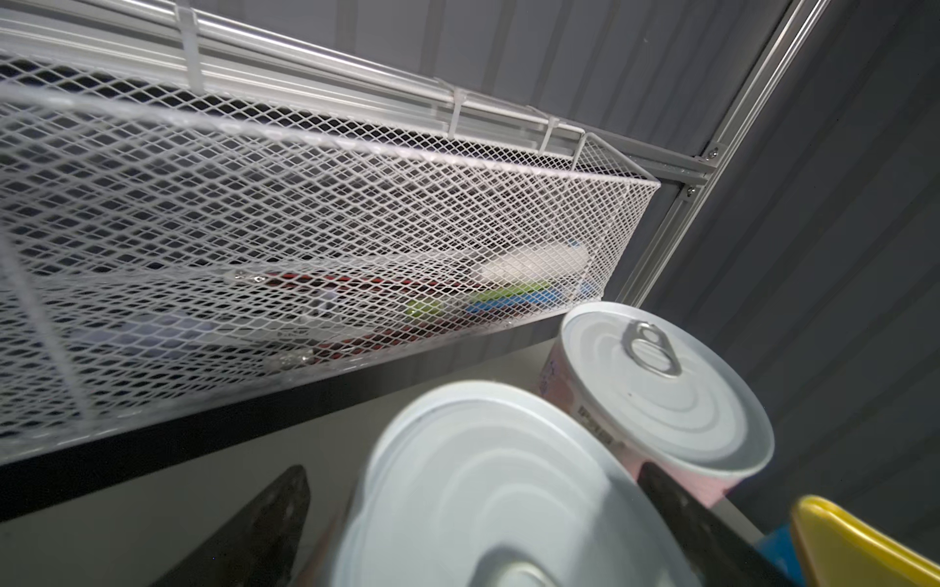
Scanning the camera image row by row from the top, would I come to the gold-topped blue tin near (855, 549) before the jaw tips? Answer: Nope
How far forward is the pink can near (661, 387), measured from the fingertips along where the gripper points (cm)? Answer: About 3.1 cm
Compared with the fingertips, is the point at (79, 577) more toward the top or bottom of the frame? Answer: Bottom
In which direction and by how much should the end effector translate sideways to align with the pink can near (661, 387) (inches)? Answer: 2.8 in to the right
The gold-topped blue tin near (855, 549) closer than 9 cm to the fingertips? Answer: Nope
